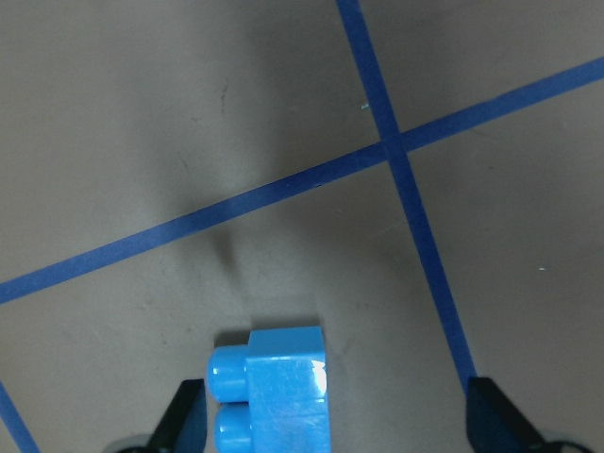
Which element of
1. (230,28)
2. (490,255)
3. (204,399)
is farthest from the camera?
(490,255)

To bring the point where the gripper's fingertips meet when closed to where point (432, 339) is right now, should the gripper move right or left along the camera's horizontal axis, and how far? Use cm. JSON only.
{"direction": "right", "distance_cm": 5.6}

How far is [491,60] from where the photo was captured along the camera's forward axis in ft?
0.679

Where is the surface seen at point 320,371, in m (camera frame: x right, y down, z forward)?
(0.007, 0.066, 0.203)

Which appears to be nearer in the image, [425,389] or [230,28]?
[230,28]

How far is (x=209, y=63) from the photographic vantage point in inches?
7.98

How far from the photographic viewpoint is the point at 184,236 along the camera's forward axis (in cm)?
21.8

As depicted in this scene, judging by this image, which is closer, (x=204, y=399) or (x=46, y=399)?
(x=204, y=399)

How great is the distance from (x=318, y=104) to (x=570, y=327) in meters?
0.179

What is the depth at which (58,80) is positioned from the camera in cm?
20.1

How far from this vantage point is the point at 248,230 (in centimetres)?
21.8

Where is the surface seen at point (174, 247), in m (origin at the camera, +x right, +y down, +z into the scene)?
(-0.065, 0.010, 0.219)

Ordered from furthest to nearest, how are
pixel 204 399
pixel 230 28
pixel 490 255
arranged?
1. pixel 490 255
2. pixel 230 28
3. pixel 204 399

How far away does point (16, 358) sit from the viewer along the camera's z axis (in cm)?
22.6

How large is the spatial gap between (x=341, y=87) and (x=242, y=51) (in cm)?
4.9

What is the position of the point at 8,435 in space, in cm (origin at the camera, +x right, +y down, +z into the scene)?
(-16.0, 11.2, 23.5)

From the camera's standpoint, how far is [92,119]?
20.5 cm

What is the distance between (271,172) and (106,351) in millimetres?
127

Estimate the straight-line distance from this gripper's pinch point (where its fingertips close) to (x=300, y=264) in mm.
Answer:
75

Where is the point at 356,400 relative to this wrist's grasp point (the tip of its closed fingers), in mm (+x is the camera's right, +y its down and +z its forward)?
(16, 37, 80)

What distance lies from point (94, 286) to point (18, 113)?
0.089m

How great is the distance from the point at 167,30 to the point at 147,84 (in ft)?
0.085

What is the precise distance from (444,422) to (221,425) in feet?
0.404

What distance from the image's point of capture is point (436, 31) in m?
0.204

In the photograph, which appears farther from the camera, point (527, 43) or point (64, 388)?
point (64, 388)

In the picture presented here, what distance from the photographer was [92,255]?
8.56 inches

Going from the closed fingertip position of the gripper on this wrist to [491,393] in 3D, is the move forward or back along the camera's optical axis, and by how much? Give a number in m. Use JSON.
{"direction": "back", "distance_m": 0.028}
